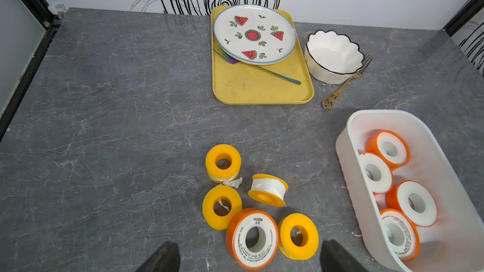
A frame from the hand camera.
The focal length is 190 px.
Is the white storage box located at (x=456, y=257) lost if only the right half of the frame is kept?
No
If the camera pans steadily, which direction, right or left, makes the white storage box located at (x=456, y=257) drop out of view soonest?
Left
